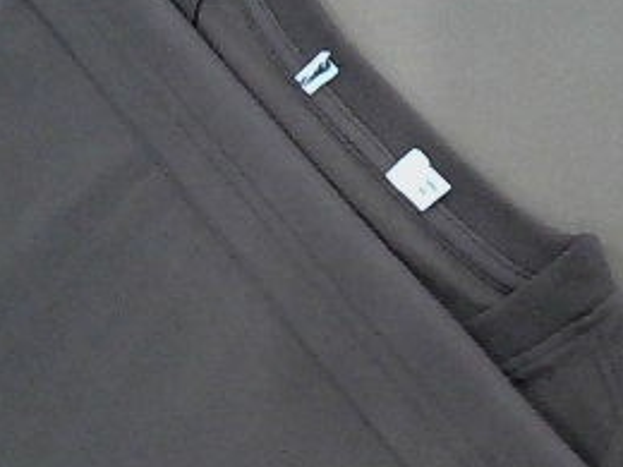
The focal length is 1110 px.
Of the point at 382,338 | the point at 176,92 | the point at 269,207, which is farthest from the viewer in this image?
the point at 176,92

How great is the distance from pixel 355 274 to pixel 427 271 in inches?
0.94

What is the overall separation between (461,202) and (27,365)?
17.3 cm

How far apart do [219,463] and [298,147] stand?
0.357ft

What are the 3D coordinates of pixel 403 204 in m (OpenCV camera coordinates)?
(0.029, -0.009, 0.349)

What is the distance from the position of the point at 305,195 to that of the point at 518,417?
101 millimetres

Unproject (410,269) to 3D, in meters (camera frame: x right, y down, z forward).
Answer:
(0.031, 0.011, 0.349)

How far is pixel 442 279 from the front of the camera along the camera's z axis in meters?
0.340

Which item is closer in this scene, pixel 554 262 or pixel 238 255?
pixel 554 262

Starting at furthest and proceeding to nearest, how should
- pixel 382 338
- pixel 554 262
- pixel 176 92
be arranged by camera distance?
pixel 176 92, pixel 382 338, pixel 554 262

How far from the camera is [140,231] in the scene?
1.298 ft

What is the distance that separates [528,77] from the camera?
344mm

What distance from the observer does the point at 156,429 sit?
38.4 cm

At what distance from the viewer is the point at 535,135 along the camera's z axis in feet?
1.113

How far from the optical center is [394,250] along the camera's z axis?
35.1cm

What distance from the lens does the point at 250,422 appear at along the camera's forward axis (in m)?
0.368

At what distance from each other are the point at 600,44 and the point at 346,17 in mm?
88

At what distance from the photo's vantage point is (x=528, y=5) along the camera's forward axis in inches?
13.69

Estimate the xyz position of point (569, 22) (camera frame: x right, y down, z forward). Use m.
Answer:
(0.079, -0.065, 0.341)

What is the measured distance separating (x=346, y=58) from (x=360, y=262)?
7.0 centimetres

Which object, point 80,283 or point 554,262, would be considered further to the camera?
point 80,283

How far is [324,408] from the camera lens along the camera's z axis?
35.8 cm

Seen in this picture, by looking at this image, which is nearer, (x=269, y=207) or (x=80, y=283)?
(x=269, y=207)
